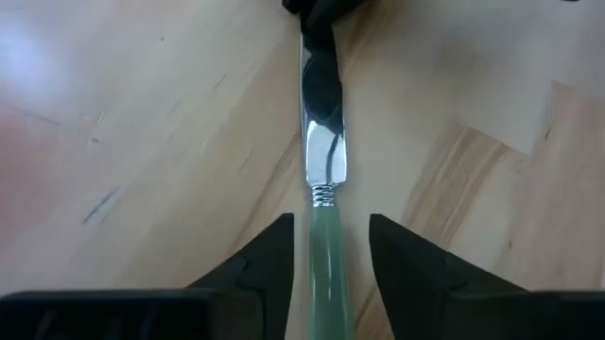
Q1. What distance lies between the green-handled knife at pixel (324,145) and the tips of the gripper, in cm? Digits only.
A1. 3.8

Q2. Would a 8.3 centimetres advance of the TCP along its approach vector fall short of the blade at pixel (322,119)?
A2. no

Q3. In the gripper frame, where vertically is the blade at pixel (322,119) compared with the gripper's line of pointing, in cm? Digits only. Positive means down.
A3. -3.1

